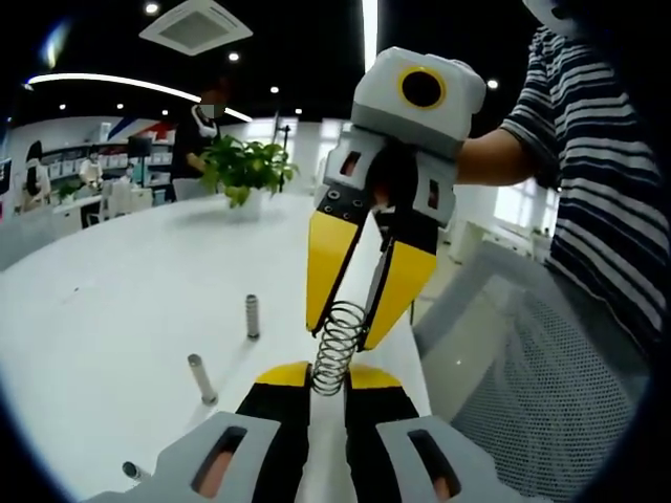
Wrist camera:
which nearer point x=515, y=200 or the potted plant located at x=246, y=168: the potted plant located at x=246, y=168
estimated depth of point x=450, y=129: 4 in
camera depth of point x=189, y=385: 6 in
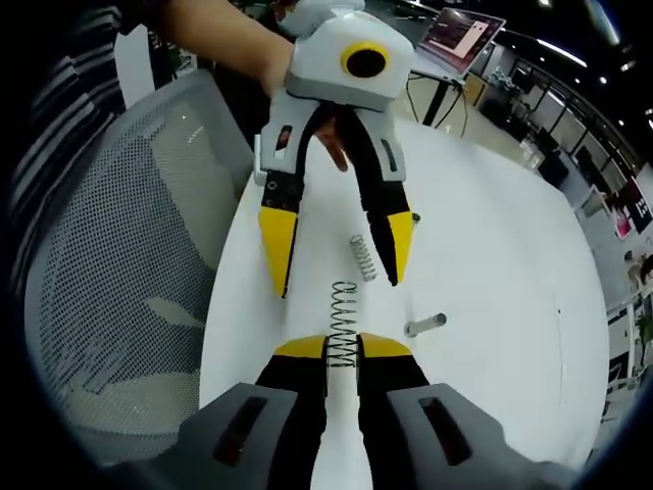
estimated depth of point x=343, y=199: 11 in
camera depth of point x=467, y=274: 10 in
